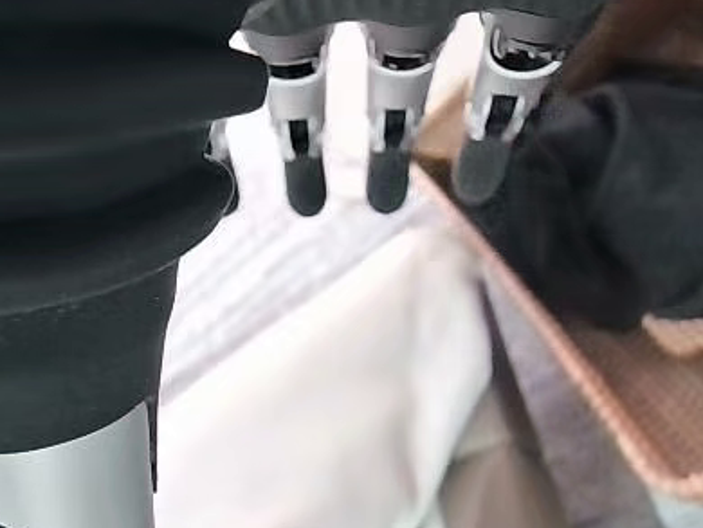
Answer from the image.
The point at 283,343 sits 45 centimetres from the camera.
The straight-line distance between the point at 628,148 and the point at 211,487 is 37 centimetres.
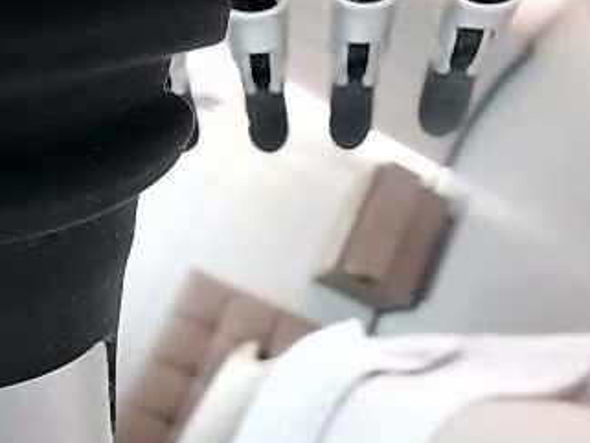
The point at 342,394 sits 107 centimetres from the camera.
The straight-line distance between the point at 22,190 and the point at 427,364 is 112 centimetres.
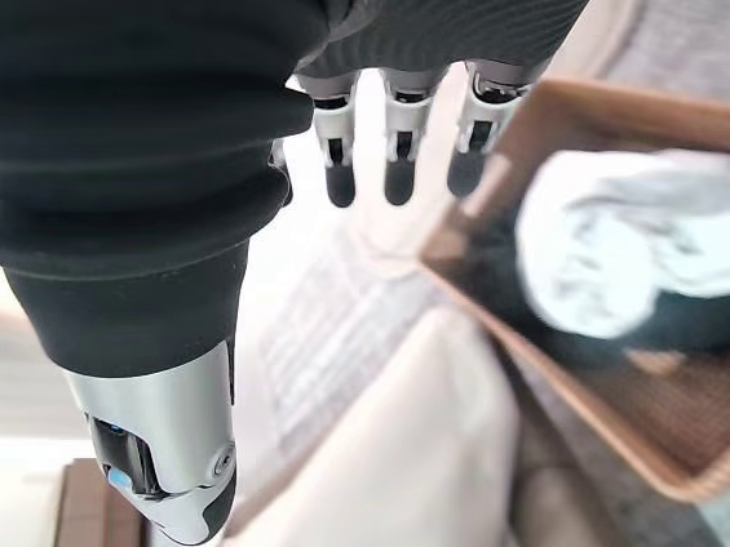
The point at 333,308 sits 110 centimetres from the camera.
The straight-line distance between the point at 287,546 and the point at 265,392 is 96 centimetres.
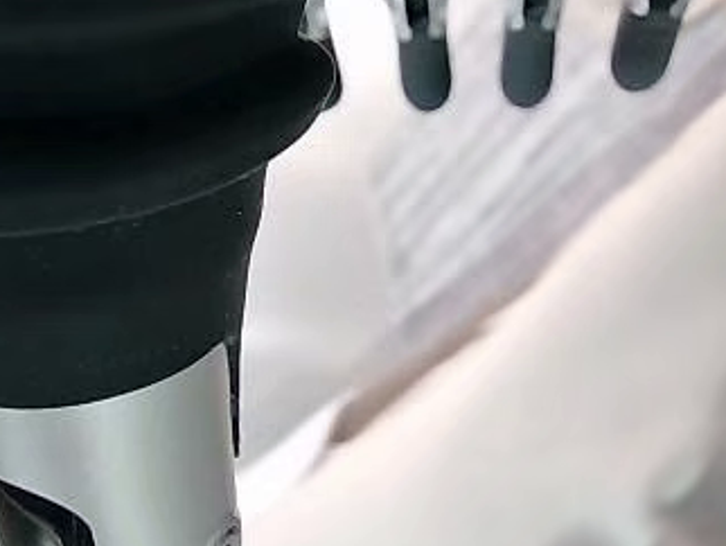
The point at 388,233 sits 135 centimetres from the camera.
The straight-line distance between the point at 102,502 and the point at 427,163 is 122 centimetres.
